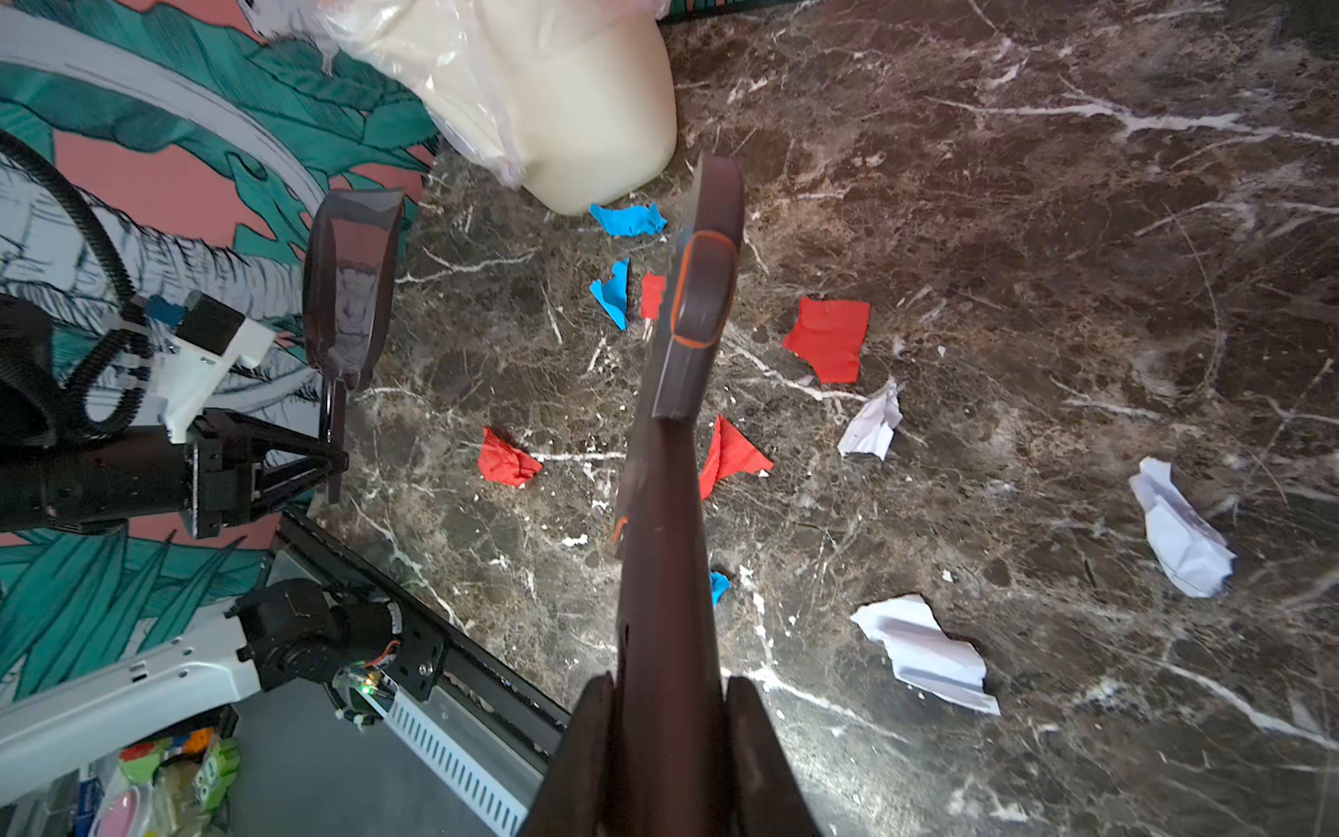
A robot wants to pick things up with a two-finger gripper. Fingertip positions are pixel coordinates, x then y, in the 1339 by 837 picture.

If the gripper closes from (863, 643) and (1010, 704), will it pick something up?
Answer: Yes

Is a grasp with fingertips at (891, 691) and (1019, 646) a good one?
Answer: No

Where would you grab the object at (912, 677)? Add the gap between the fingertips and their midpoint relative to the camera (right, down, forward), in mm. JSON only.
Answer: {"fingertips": [[930, 724], [941, 603]], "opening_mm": 75, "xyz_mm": [186, 146, 321]}

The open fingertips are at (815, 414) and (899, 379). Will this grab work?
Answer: No

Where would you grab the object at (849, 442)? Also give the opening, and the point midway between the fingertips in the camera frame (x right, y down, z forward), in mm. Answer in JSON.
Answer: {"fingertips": [[843, 415], [910, 439]], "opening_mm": 51, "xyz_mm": [165, -6, 366]}

